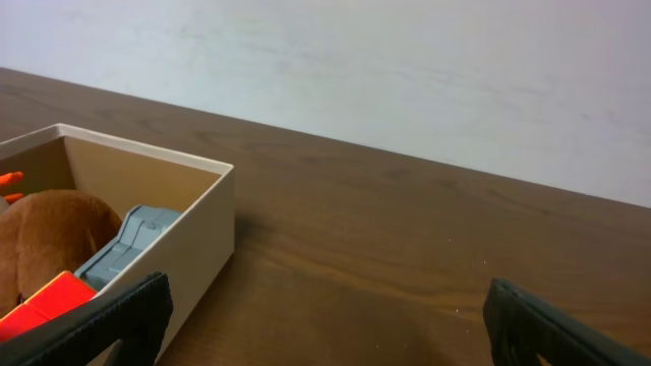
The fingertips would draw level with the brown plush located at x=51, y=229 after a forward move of 4.5 inches.
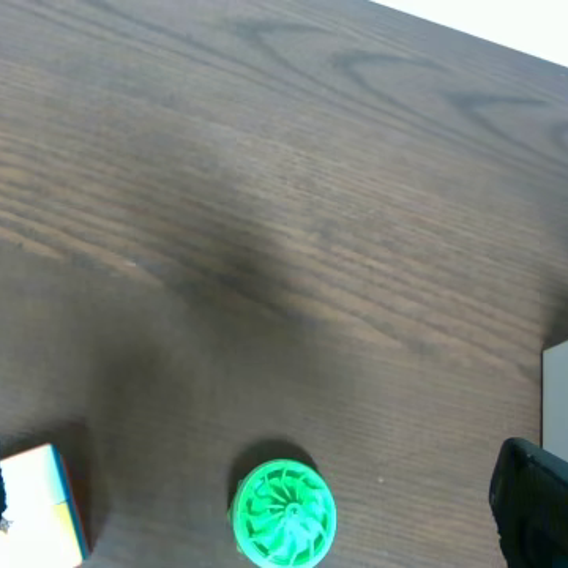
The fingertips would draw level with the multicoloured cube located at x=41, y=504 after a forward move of 3.0 inches.
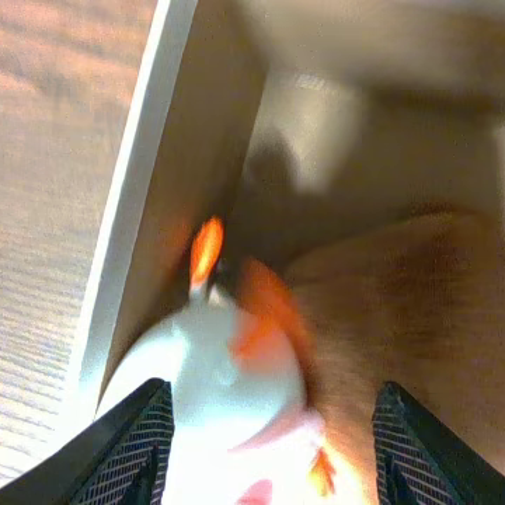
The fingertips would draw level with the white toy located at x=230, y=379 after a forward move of 0.6 inches.
